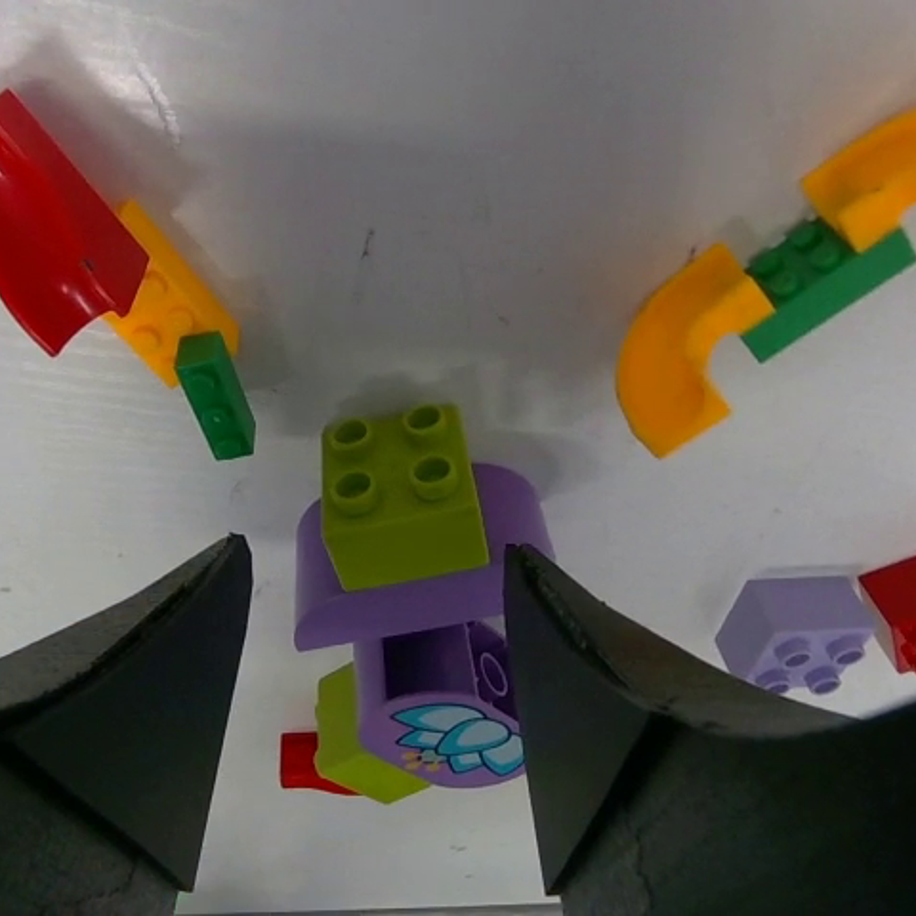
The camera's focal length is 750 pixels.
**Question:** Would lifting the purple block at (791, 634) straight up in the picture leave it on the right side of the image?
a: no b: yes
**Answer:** b

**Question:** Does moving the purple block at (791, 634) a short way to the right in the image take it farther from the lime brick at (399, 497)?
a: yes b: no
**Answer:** a

